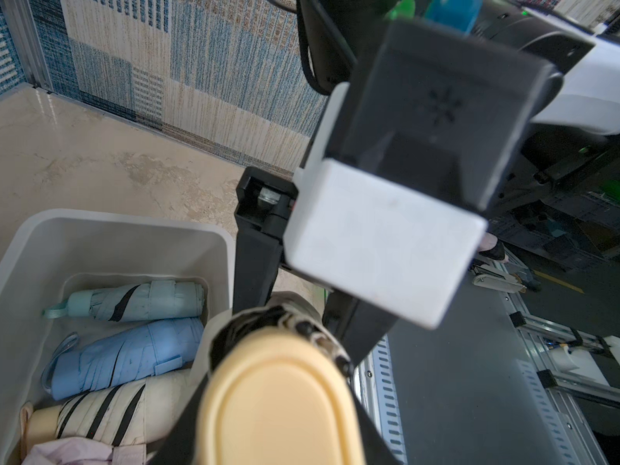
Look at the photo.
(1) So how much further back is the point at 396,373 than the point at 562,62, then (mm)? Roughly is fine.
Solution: ~316 mm
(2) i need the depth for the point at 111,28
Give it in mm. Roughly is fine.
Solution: ~463 mm
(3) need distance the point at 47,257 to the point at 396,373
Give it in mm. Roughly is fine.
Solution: ~528 mm
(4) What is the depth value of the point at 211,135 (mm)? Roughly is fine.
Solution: ~631 mm
